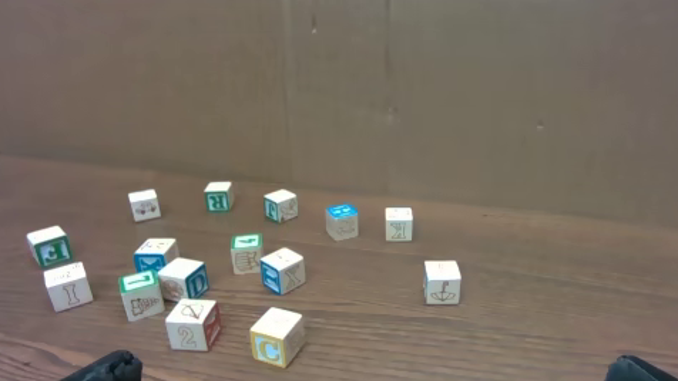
Moving the block at pixel (277,331) horizontally to reach the pale wooden cube at pixel (64,279): right or left?
(A) right
(B) left
Answer: B
If the robot picked up the green-lettered cube at pixel (49,240), which horizontal direction would it need to carry it to reach the block at pixel (277,331)?
(A) right
(B) left
Answer: A
Moving the block at pixel (277,331) toward the green-lettered cube at pixel (49,240): up or down, as seen in the picture?
(A) up
(B) down
Answer: A
Is the width of the block at pixel (277,331) under 3 centimetres?
(A) Yes
(B) No
Answer: B
